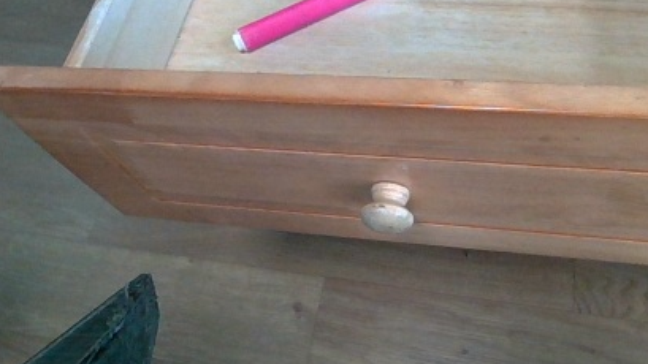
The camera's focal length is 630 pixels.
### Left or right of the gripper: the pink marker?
Left.

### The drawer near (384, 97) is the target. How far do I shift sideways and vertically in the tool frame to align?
3 mm to the right, then 32 mm down.

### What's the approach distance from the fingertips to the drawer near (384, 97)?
140 mm.

